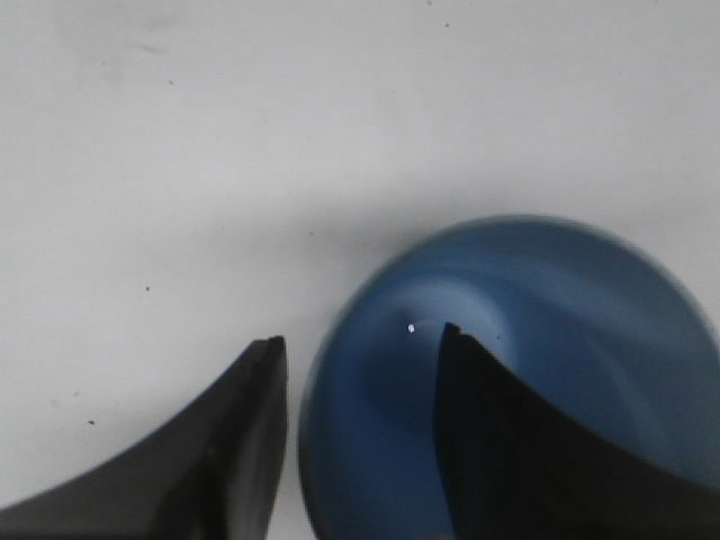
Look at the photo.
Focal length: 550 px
From the camera's point of view, which is nearer: the point at [666, 235] or the point at [439, 384]? -> point at [439, 384]
From the camera's point of view, which is nearer: the point at [216, 478] or the point at [23, 234]? -> point at [216, 478]
From the camera's point of view, which is nearer: the point at [487, 460] or the point at [484, 252]? -> point at [487, 460]
Now find how far the point at [216, 478] is from the point at [439, 384]. (in millimeters) Leave out the unit. -> 74
Can you estimate how far the point at [23, 234] is from the point at [666, 235]? (in millimeters) Leave out the unit. -> 202
Distance of the point at [133, 435] from the lens? (in millimeters) Leave out the unit. -> 167
How distant is the point at [487, 460] from the point at [133, 435]? (in millimeters) Leave out the unit. -> 118
